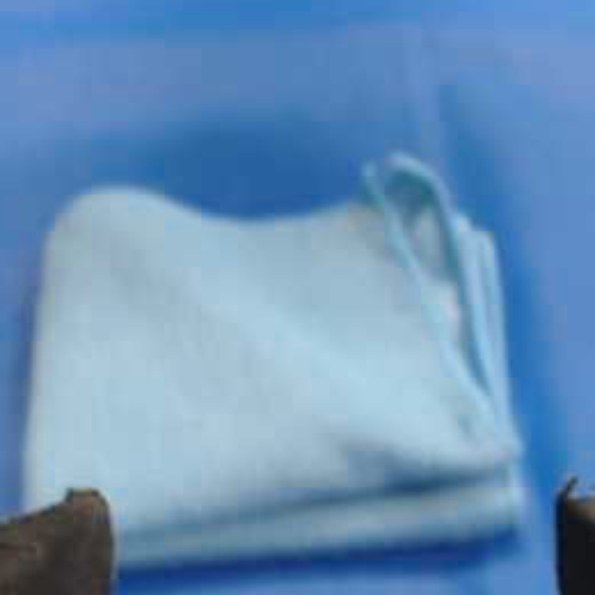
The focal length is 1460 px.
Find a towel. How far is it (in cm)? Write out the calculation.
Location: (268, 374)
Edges: (30, 385), (505, 342)
Span in pixels = √((505 - 30)² + (385 - 342)²) = 477 px
Actual span ≈ 15.0 cm
Depth = focal length × actual span / span in pixels = 1460 × 15.0 / 477 = 45.9 cm
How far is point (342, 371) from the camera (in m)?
0.45
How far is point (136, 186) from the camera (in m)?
0.54
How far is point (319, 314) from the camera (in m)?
0.47
